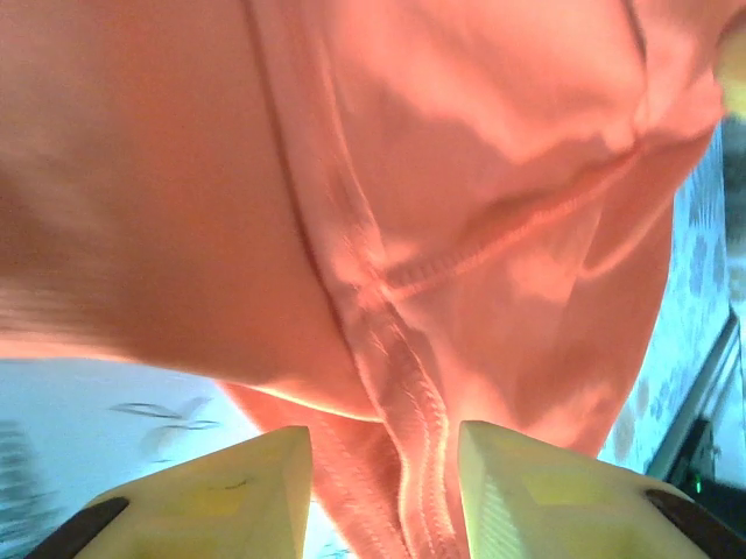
[request] How much approach distance remains between the fingertips and the t-shirt at (385, 351)? I need it in meters.
[reply] 0.044
